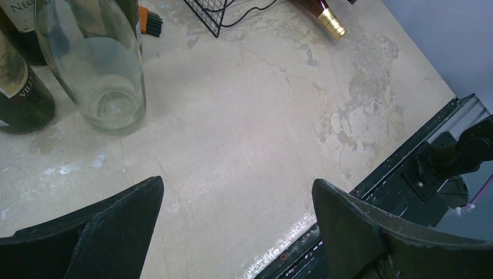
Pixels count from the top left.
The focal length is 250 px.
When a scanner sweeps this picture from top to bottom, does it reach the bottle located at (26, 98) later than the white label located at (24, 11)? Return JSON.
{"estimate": "yes"}

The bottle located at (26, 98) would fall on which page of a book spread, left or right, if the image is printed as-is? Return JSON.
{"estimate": "left"}

